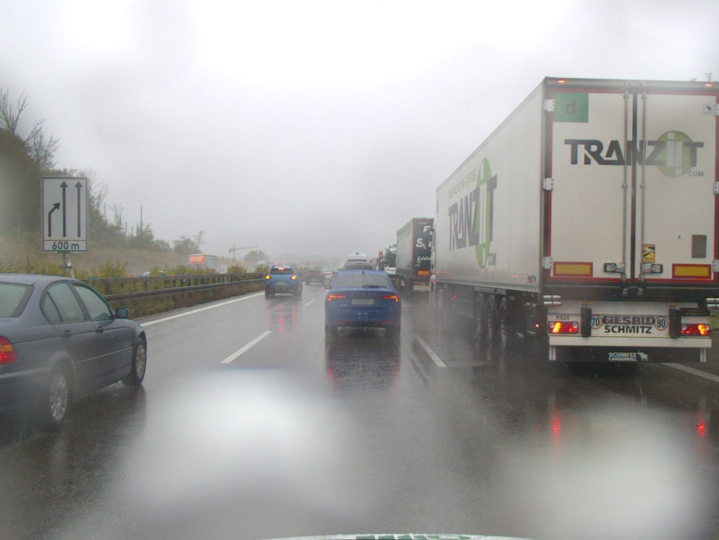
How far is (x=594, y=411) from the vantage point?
7.76 meters

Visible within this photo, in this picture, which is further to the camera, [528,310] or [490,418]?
[528,310]

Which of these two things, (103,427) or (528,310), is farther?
(103,427)

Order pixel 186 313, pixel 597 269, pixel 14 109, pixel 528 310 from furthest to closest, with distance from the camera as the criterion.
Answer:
pixel 186 313 > pixel 14 109 > pixel 528 310 > pixel 597 269

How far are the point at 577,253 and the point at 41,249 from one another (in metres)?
15.7

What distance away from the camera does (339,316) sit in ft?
51.7

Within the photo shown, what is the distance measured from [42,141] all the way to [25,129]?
0.51 metres

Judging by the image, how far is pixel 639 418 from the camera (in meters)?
7.59

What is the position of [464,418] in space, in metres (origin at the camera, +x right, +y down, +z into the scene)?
(1.45, 1.94, 9.95)

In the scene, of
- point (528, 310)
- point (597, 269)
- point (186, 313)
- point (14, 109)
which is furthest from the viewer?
point (186, 313)

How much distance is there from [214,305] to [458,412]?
20573 millimetres

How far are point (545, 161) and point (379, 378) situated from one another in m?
7.09

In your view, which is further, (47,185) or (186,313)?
(186,313)

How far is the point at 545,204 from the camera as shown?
1004 centimetres

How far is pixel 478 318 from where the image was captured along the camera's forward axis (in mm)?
10099

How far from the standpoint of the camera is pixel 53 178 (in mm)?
20362

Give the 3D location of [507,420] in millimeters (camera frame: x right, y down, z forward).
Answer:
(2055, 1983, 10013)

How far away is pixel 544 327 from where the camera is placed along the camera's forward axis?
10.0 m

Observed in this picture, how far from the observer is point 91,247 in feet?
67.5

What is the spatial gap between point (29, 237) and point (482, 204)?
1474 centimetres

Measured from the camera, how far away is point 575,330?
10.1 meters

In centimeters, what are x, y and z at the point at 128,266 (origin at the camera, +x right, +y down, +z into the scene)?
(-662, -9, 2098)

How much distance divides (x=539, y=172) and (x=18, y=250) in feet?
51.1
